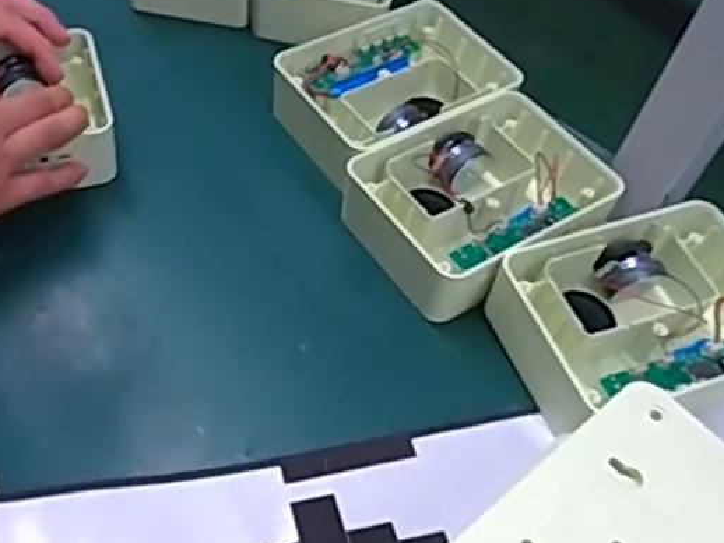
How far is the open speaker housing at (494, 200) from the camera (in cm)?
53.7
